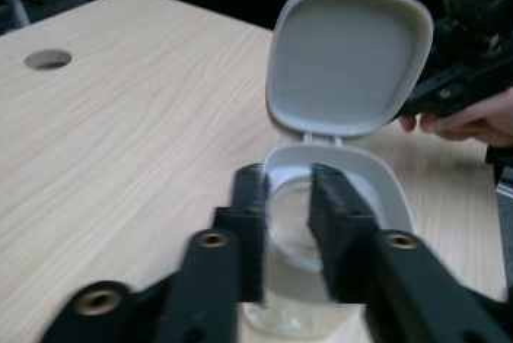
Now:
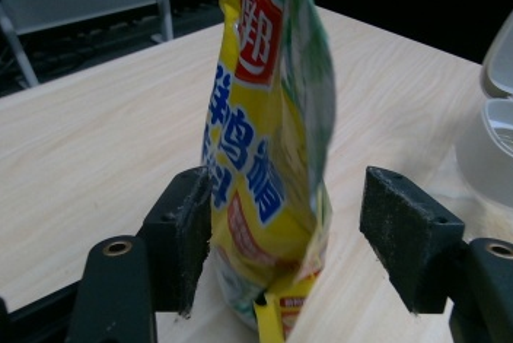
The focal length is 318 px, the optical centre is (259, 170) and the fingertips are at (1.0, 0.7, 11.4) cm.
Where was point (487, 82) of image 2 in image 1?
[273, 118]
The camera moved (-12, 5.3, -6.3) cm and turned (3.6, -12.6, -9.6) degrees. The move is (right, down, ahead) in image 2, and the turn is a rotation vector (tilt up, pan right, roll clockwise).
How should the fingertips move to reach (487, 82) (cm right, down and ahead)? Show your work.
In image 1: (273, 118)
Lens distortion: small
Without the rotation = (273, 118) rotated by (-3.6, 12.6, 9.6) degrees = (351, 146)
Disparity in x = 351 - 487 = -136 px
Pixels from centre = 351 - 259 = 92 px
Depth = (focal length * move right - pixels from centre * move ahead) / disparity = (318 * (-12) - 92 * (-6.3)) / (-136) = (-3816 - (-579.6)) / (-136) = -3236.4 / (-136) = 23.8 cm
Right of the camera: about 17.3 cm
Down from the camera: about -6.7 cm
From the fingertips = (right, down, depth) - fingertips = (17.3, -6.7, 23.8) - (1.0, 0.7, 11.4) = (16.3, -7.4, 12.4) cm
Is that point where the fingertips would close? no
